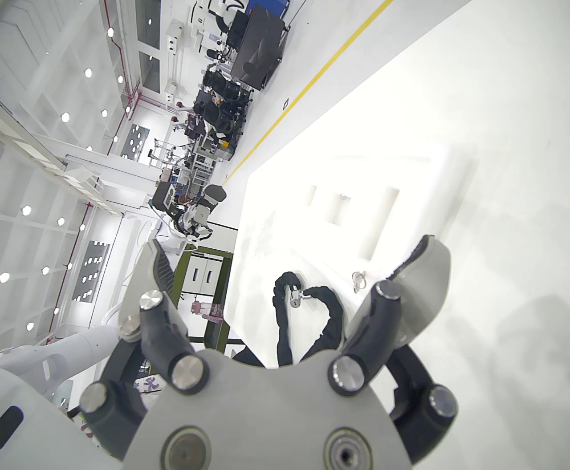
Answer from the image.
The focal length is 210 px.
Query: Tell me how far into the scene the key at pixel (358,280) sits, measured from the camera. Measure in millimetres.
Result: 268 mm
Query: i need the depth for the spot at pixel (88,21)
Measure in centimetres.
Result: 391.9 cm
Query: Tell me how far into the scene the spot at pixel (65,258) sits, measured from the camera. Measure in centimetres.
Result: 569.5 cm
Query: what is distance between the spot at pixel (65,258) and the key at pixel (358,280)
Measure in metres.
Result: 8.181 m
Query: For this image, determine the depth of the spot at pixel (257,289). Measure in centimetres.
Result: 60.7 cm
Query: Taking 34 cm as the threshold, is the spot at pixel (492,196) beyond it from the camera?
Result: No
